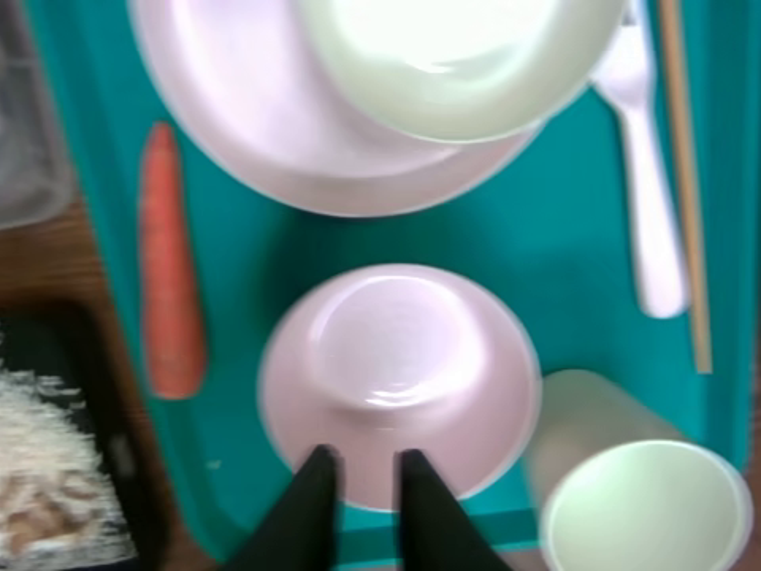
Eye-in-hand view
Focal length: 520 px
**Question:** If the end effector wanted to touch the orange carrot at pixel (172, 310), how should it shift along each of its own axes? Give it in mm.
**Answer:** In the end effector's own frame, reaching the orange carrot at pixel (172, 310) takes a move of 92 mm to the left, 43 mm down and 140 mm forward.

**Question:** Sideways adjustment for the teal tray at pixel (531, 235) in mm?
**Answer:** The TCP must translate sideways to align with the teal tray, by 79 mm to the right.

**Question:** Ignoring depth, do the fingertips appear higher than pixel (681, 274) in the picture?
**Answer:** No.

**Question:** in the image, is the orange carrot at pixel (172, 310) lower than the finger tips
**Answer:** No.

